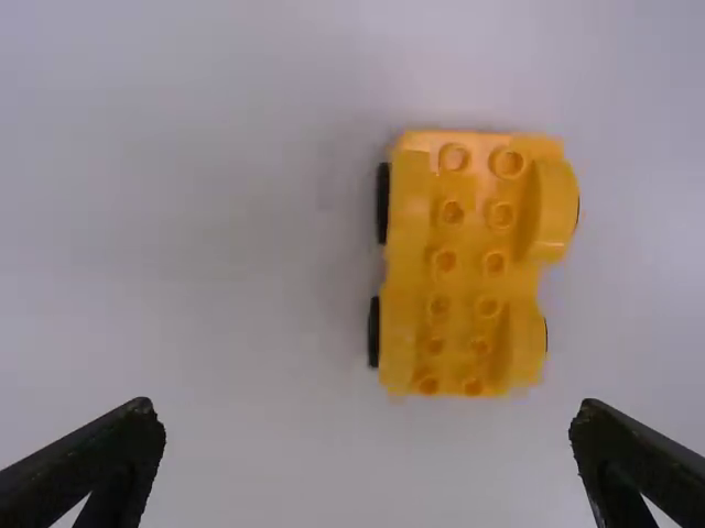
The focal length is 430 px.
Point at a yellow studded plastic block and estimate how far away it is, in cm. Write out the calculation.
Pixel: (486, 204)
Opposite edges: (386, 259), (539, 270)
Apparent size = sqrt((539 - 386)^2 + (270 - 259)^2) = 153 px
Physical size ≈ 5.0 cm
Depth = focal length * physical size / apparent size = 430 * 5.0 / 153 = 14.1 cm
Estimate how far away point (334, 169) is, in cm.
14.5
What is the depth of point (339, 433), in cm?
18.5
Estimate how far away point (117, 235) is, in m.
0.152
